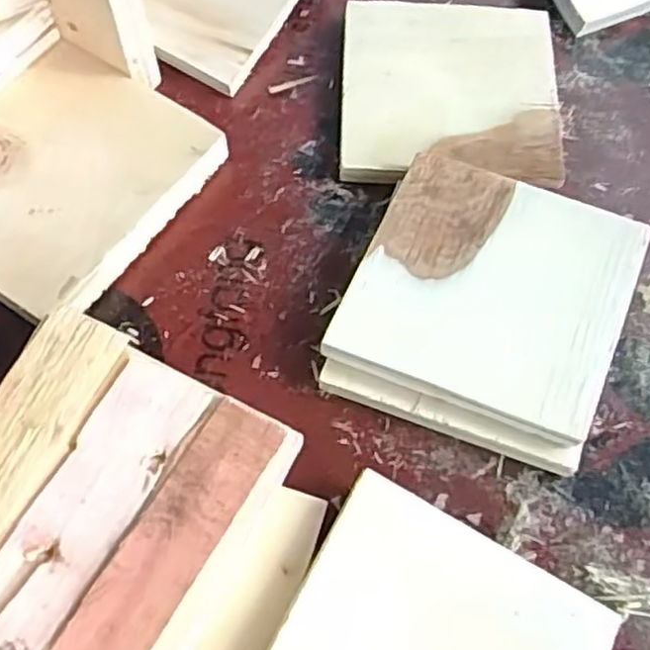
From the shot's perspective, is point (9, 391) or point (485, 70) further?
point (485, 70)

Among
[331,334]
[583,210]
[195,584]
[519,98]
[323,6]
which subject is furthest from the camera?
[323,6]

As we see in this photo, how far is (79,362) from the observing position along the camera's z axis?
0.219 m

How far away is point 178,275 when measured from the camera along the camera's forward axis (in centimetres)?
27.0

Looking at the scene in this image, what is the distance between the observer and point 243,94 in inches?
12.08

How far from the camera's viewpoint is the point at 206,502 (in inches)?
7.95

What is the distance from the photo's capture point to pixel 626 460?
244 mm

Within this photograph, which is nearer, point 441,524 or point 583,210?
point 441,524

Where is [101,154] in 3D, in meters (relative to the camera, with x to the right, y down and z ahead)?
(-0.087, -0.066, 0.272)

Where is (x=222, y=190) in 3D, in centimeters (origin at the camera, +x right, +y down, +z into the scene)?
(-4.3, -5.6, 28.8)

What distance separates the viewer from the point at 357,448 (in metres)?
0.245

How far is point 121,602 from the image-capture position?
190 millimetres

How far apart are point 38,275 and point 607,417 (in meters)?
0.210

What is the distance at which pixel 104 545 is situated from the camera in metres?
0.199

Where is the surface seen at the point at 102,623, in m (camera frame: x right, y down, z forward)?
(-0.060, 0.081, 0.187)

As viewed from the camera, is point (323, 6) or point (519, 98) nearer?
point (519, 98)

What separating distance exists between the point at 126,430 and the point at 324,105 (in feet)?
0.551

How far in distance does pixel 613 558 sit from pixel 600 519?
13 mm

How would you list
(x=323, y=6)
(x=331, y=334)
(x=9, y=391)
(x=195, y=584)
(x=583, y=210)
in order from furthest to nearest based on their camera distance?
(x=323, y=6) > (x=583, y=210) > (x=331, y=334) > (x=9, y=391) > (x=195, y=584)

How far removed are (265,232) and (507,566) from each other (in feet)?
0.499

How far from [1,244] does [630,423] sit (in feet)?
0.774

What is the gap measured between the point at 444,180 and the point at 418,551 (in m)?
0.136

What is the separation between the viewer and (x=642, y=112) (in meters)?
0.306
